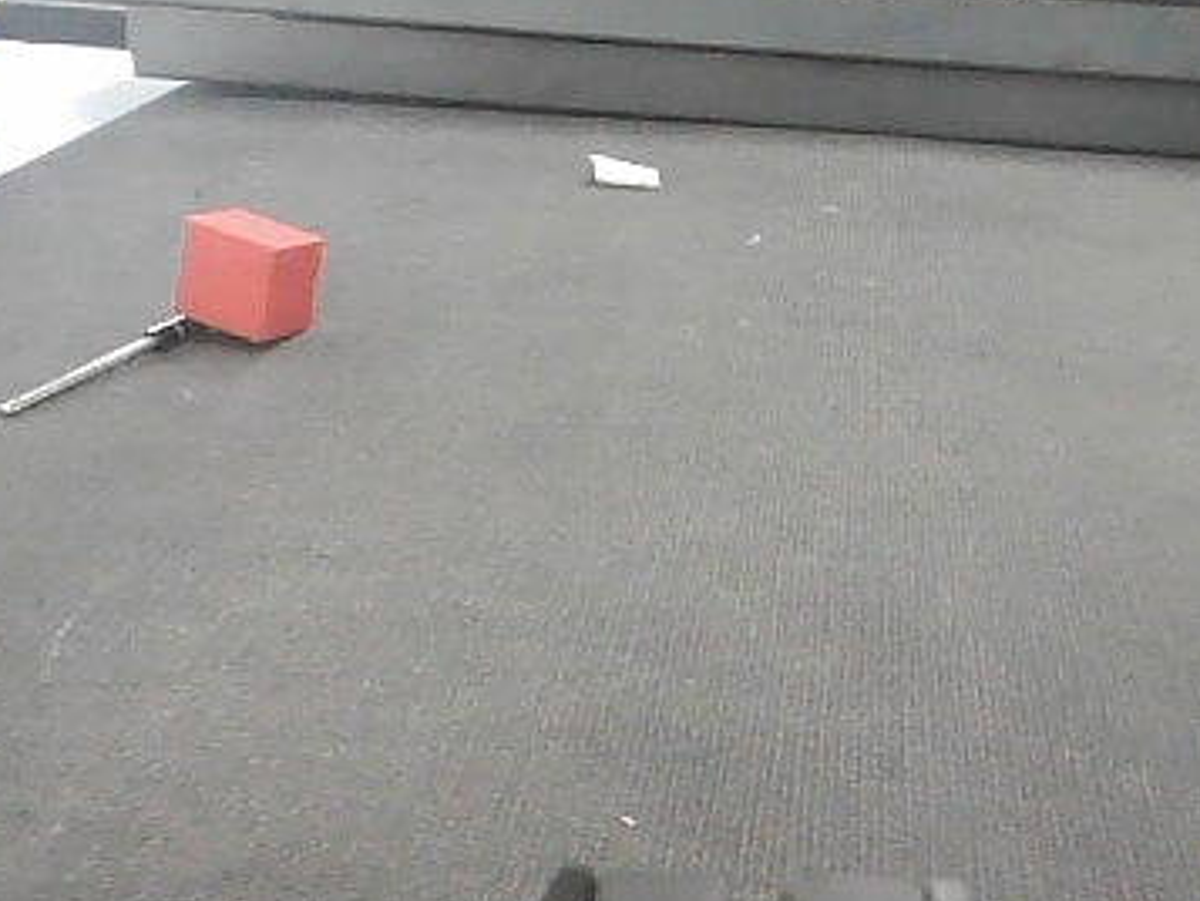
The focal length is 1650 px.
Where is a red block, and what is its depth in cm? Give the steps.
Location: (247, 284)
Endpoints: (182, 265), (318, 286)
Apparent size = √((318 - 182)² + (286 - 265)²) = 138 px
True size ≈ 5.0 cm
Distance from the camera = focal length × true size / apparent size = 1650 × 5.0 / 138 = 59.8 cm
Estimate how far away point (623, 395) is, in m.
0.57
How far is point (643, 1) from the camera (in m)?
1.02
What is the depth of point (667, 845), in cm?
34.1
